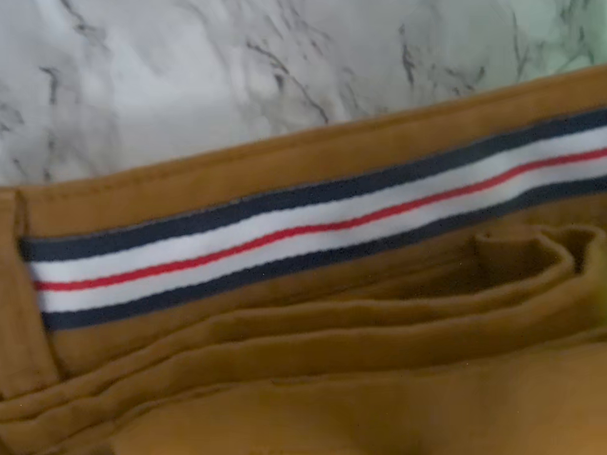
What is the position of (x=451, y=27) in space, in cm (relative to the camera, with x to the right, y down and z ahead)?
(4.3, -5.5, 13.3)

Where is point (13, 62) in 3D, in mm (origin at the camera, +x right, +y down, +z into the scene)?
(-68, -36, 93)

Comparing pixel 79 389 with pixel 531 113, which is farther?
pixel 531 113

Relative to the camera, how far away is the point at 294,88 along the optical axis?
0.118 m

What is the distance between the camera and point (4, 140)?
94 mm

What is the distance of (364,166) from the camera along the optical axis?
0.112 m

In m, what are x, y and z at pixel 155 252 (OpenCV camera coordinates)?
(-0.036, 0.006, 0.099)

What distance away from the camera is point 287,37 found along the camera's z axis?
11.6 centimetres

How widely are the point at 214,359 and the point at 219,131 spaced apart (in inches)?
2.18

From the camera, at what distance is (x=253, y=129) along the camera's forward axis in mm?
115

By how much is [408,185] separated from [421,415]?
53 mm

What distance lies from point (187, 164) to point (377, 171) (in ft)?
0.160

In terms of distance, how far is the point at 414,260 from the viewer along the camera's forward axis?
119 mm

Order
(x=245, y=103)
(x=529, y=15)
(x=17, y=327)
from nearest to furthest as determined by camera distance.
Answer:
(x=17, y=327), (x=245, y=103), (x=529, y=15)

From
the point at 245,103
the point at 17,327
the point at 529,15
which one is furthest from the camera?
the point at 529,15

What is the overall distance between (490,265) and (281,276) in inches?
2.24

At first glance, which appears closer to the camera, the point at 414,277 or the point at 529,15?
the point at 414,277

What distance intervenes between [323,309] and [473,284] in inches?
1.80

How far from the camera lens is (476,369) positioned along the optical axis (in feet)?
0.312

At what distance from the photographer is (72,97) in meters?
0.098

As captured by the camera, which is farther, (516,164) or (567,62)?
(567,62)

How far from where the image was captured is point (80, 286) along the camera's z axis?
95mm

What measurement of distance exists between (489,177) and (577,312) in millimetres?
37
